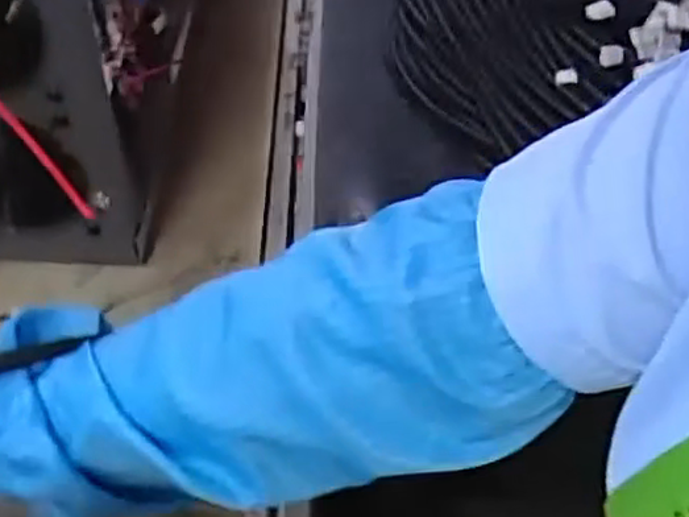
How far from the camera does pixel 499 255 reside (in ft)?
1.009

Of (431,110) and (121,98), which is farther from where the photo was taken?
(431,110)

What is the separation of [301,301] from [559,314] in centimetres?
9.6

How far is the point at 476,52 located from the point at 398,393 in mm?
461

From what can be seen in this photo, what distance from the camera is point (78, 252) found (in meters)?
0.630

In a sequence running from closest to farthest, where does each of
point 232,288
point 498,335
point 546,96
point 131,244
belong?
point 498,335 → point 232,288 → point 131,244 → point 546,96

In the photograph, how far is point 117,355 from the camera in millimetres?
372

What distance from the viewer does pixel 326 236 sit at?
35.7 centimetres

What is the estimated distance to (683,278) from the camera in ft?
0.921

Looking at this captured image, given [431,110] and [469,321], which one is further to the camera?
[431,110]

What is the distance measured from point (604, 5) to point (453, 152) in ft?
0.500

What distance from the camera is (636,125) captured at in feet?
0.954

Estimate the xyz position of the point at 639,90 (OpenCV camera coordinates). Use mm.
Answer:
(100, -58, 303)

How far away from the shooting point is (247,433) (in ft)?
1.137

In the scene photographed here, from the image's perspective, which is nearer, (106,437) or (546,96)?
(106,437)

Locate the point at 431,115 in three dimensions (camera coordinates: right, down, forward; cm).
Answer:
(7.0, -11.8, 70.9)

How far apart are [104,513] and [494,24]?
1.675 ft

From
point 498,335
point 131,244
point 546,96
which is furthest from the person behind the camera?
point 546,96

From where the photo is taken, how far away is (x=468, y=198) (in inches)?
13.08

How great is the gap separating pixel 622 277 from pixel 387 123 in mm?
437

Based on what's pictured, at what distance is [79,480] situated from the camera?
1.216ft

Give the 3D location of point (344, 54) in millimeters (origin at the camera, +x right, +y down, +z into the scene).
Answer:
(0, -177, 738)

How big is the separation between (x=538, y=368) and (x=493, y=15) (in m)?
0.471
